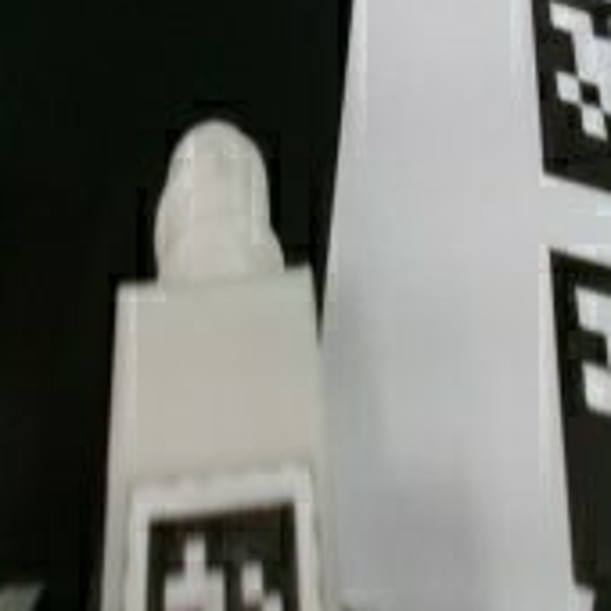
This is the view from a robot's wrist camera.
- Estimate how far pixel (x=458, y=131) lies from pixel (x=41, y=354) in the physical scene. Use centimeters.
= 10.5
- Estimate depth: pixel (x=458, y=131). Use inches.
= 5.9
